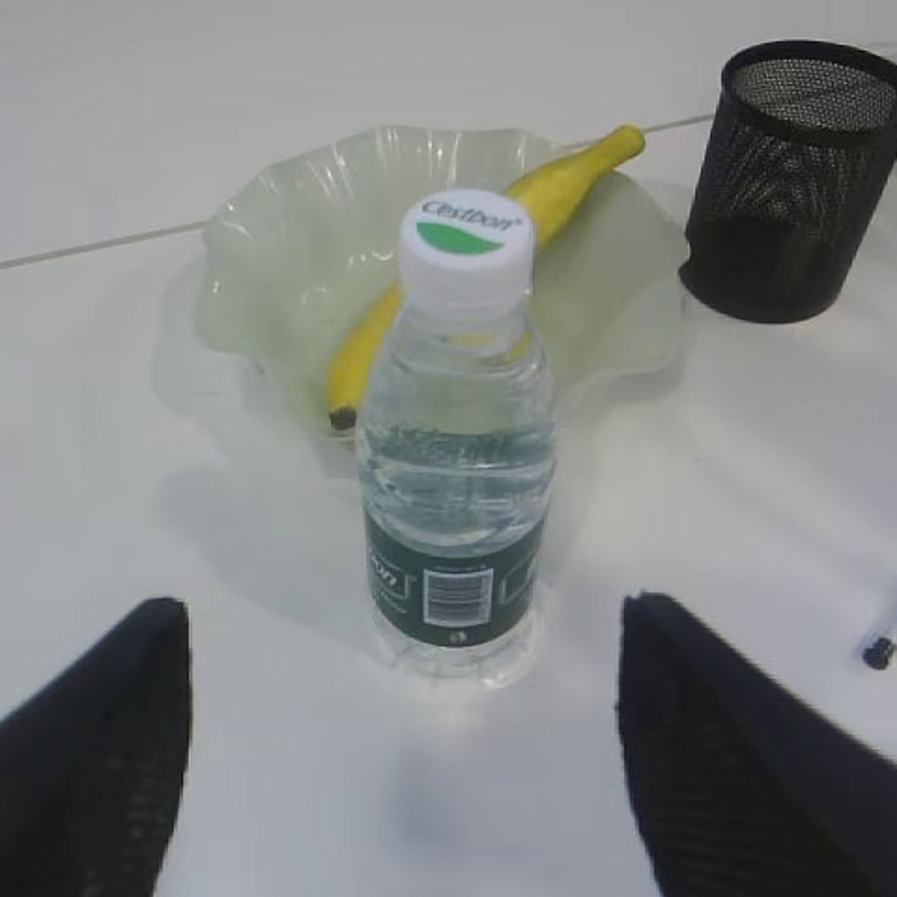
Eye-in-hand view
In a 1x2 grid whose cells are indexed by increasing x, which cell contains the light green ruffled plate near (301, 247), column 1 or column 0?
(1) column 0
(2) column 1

(1)

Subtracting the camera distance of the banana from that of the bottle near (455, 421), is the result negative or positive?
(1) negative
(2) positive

(1)

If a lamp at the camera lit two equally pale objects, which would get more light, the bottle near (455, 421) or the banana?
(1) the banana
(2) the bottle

(2)

